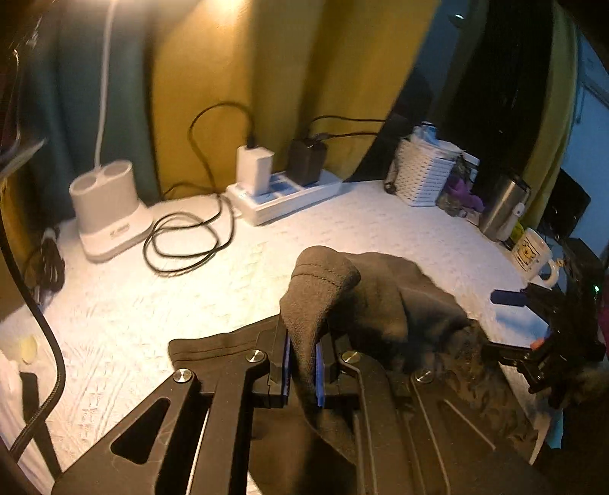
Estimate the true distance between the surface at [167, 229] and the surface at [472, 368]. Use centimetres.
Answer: 37.6 cm
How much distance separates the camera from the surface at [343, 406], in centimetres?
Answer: 6.5 cm
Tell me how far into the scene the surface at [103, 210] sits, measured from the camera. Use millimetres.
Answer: 201 mm
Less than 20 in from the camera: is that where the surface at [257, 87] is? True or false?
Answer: True
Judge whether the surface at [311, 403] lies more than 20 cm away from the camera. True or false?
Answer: False
